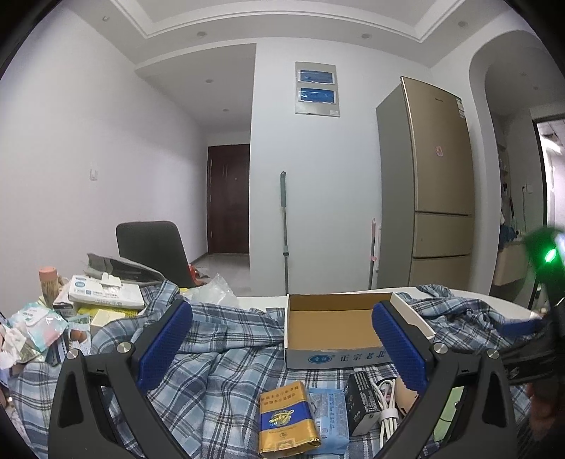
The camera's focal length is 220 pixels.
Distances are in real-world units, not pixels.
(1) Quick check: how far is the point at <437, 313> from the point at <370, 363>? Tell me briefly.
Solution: It comes to 22.6 centimeters.
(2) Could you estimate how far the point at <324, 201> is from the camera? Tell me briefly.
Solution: It's roughly 147.3 centimeters from the lens.
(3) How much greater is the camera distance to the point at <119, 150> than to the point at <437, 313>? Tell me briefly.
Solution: 112.5 centimeters.
